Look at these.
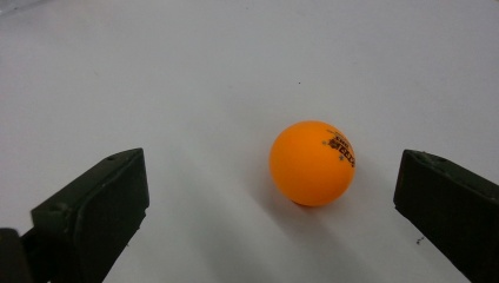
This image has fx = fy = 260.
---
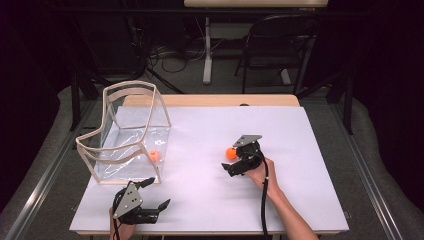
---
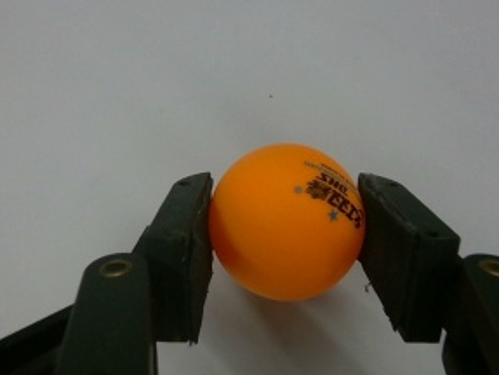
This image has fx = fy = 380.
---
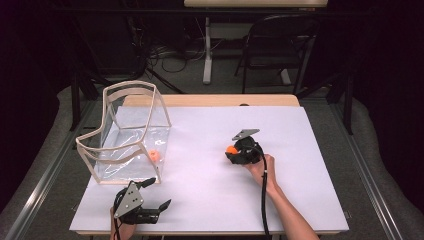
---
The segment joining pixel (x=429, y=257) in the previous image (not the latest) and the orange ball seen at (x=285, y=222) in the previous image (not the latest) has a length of 2.7 centimeters.
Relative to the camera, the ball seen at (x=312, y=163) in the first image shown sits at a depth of 10.5 centimeters.
